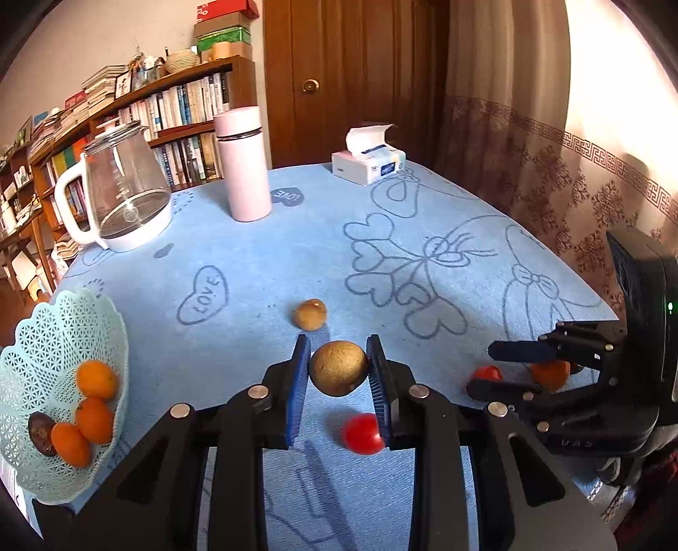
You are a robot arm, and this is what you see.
Question: Let me know the depth of the spot at (255, 133).
[a] 15.2cm [b] 8.0cm [c] 54.8cm [d] 28.8cm
Answer: d

Question: Which lies at a shorter distance from the camera: the spot at (249, 394) or the spot at (396, 303)?
[a] the spot at (249, 394) [b] the spot at (396, 303)
Answer: a

Question: How much distance separates the camera from the spot at (500, 140)?
[a] 66.6cm [b] 111.7cm
Answer: a

Question: How far are the spot at (396, 303) and the spot at (500, 140) from each other?
[a] 82.0cm [b] 49.0cm
Answer: a

Question: How far into the scene is the spot at (217, 427), counting from the camera?
[a] 1.5cm [b] 3.2cm [c] 13.4cm [d] 6.5cm
Answer: d

